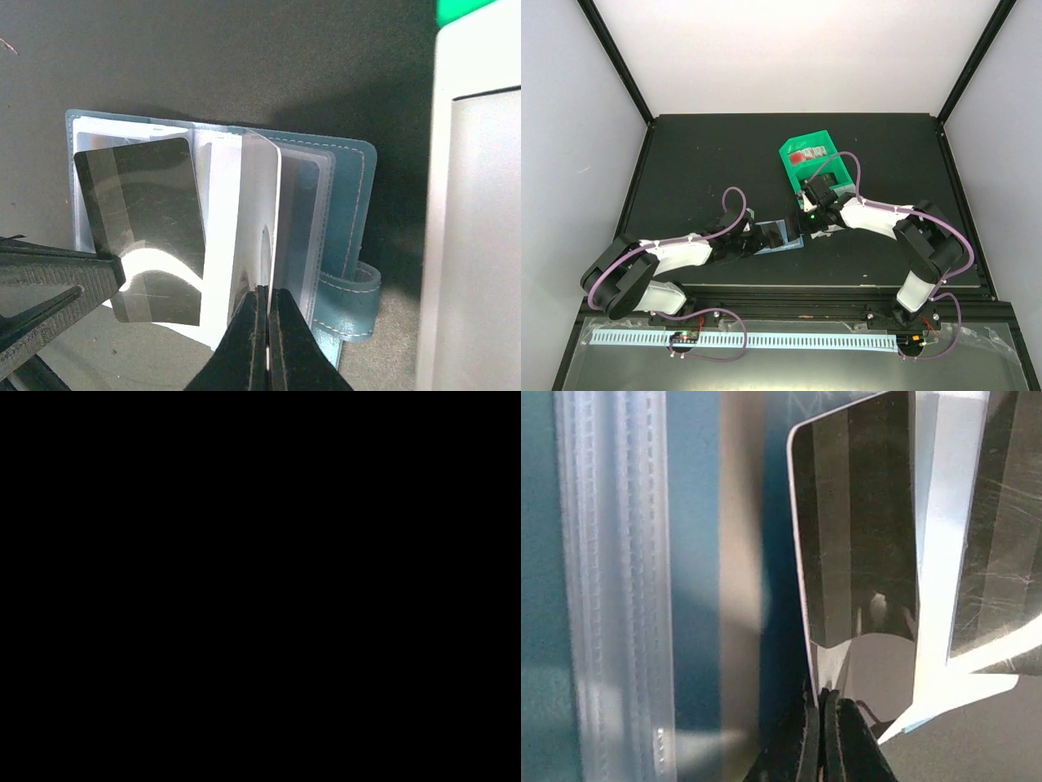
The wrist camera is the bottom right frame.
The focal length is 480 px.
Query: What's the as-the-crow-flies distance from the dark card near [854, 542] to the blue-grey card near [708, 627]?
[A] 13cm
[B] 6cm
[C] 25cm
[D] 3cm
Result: D
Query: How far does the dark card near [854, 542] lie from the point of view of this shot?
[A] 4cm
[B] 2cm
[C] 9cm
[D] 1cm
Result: C
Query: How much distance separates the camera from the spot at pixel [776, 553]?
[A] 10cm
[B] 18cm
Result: A
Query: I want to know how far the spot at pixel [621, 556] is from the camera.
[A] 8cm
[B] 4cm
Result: A
